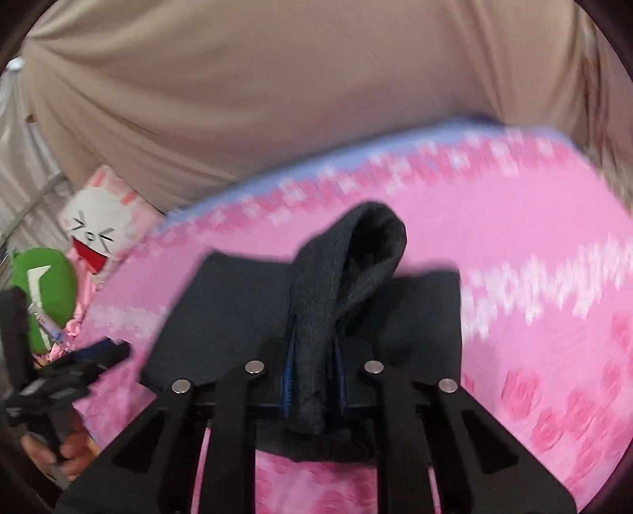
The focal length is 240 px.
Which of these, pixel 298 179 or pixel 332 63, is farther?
pixel 298 179

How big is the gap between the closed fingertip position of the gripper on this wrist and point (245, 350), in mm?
108

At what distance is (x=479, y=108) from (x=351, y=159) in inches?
11.60

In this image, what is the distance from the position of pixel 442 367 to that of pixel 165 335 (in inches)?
11.04

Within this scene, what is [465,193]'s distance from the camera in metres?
0.259

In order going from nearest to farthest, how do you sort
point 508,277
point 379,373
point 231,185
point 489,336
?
point 379,373 < point 489,336 < point 508,277 < point 231,185

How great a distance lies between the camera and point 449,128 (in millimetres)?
384

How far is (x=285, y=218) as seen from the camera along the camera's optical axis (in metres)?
0.379

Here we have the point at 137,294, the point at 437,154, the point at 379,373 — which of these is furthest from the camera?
the point at 137,294

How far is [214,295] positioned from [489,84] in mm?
552

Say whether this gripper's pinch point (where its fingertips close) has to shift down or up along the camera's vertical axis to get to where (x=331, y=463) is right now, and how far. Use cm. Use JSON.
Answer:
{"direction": "down", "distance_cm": 10.3}

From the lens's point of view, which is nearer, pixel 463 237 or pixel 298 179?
pixel 463 237

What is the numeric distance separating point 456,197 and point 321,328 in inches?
10.17

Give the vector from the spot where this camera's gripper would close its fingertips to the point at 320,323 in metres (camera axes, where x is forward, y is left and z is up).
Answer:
(-0.025, -0.001, 0.008)

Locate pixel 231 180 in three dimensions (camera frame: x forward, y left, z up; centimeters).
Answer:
(57.9, 21.6, 19.7)

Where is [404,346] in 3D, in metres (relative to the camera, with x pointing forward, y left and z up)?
(0.148, -0.060, -0.060)

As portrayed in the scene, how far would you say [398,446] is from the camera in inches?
1.67

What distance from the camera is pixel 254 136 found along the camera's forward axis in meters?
0.432

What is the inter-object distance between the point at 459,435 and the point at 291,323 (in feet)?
0.274

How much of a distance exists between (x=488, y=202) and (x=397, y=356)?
22.1cm

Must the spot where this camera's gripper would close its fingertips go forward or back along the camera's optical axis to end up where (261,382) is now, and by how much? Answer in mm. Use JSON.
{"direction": "back", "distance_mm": 56}

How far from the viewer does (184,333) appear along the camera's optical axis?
0.767ft

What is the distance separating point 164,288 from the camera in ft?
1.244

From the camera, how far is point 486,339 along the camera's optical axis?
142mm

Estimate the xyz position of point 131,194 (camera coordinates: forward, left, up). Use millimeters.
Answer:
(630, 622, 211)

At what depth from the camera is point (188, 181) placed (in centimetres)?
58.2

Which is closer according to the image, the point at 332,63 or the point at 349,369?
the point at 349,369
